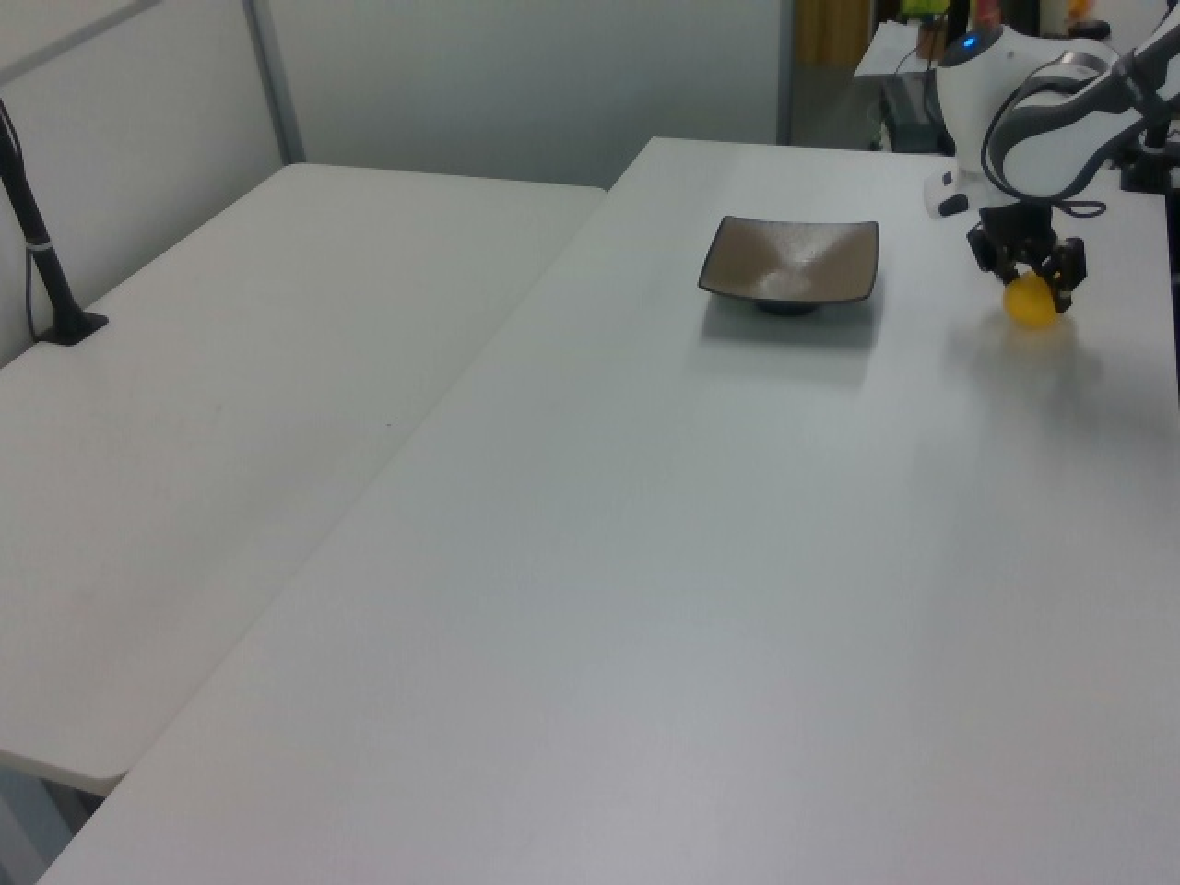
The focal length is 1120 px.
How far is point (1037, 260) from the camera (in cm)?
128.3
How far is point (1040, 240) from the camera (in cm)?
126.0
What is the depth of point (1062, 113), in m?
1.03
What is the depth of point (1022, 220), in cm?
123.8
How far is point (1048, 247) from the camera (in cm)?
126.1
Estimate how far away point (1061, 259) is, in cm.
125.3
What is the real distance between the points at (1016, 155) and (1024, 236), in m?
0.20
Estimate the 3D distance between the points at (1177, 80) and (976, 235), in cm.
38.2
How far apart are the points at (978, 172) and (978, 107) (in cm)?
8.2
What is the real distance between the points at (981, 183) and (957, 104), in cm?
9.8
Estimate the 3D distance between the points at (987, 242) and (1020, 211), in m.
0.11
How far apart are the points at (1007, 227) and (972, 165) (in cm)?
9.2
